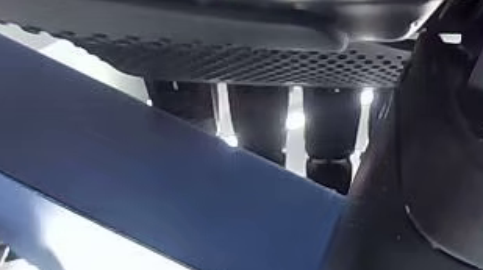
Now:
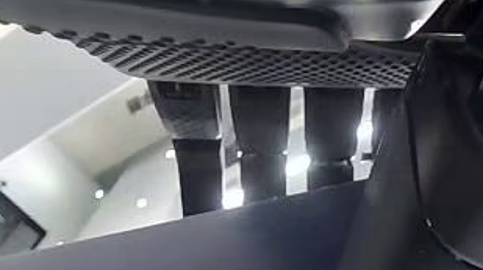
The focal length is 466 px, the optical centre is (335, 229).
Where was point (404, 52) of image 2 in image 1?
on the gripper
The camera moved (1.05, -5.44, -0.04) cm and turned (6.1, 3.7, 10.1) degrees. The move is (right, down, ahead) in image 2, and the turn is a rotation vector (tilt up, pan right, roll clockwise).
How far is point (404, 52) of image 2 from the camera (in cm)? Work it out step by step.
In image 1: it moves with the camera, so can't triangulate
Depth by eye ≈ 8.7 cm
